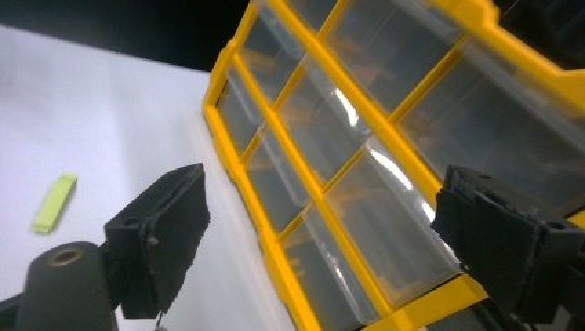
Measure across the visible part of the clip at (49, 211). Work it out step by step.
Actual size ≈ 6.5 cm
Endpoints: (38, 234), (69, 172)
Apparent size = √((69 - 38)² + (234 - 172)²) = 69 px
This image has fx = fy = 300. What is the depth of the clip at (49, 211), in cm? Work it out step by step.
Depth = focal length · actual size / apparent size = 300 · 6.5 / 69 = 28.3 cm
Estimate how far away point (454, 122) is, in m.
0.210
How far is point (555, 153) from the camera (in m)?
0.168
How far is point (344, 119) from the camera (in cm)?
26.5
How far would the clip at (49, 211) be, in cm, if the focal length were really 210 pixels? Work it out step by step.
Depth = focal length · actual size / apparent size = 210 · 6.5 / 69 = 19.8 cm
